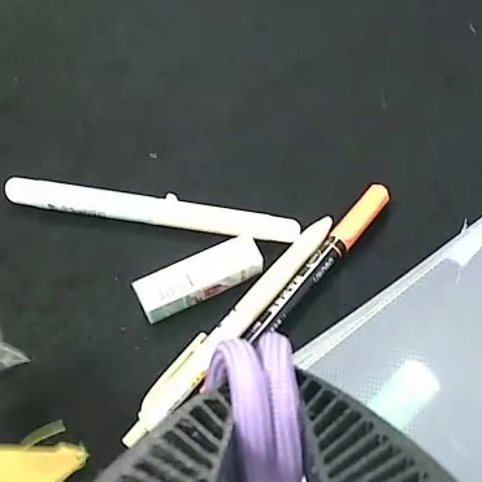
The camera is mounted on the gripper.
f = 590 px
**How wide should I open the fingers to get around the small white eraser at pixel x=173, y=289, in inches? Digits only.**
0.8

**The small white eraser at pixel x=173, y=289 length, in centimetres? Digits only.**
5.9

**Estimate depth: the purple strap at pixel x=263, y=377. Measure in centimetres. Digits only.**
12.3

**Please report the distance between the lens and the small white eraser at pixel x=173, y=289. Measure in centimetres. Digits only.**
27.0

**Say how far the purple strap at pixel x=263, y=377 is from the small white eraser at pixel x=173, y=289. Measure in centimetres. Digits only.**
15.8

